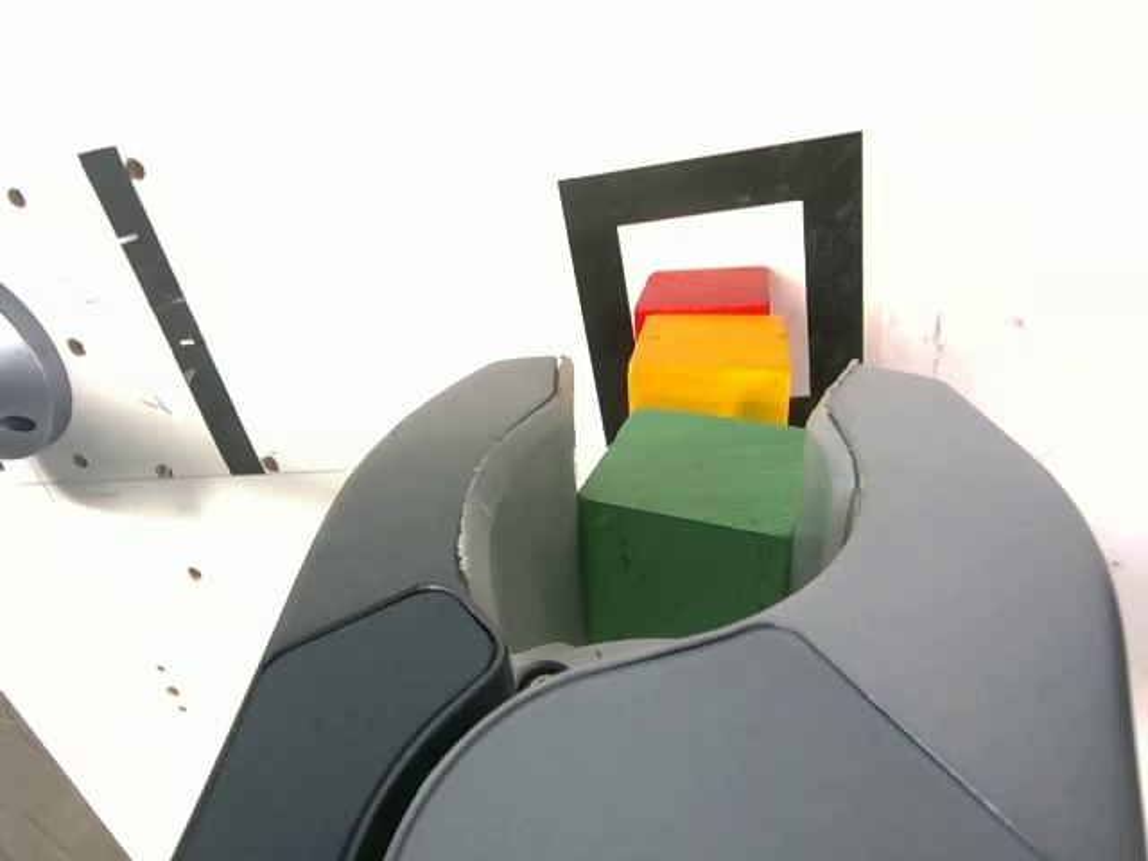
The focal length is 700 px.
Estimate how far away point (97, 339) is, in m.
0.319
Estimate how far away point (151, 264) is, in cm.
29.3
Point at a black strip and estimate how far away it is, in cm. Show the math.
Location: (104, 171)
Edge pixels: (96, 151), (250, 473)
Size in the image = √((250 - 96)² + (473 - 151)²) = 357 px
Actual size ≈ 14.9 cm
Depth = focal length · actual size / size in the image = 700 · 14.9 / 357 = 29.2 cm
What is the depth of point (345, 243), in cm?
26.8
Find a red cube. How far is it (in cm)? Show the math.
Location: (691, 291)
Edge pixels: (637, 306), (768, 283)
Size in the image = √((768 - 637)² + (306 - 283)²) = 133 px
Actual size ≈ 4.3 cm
Depth = focal length · actual size / size in the image = 700 · 4.3 / 133 = 22.6 cm
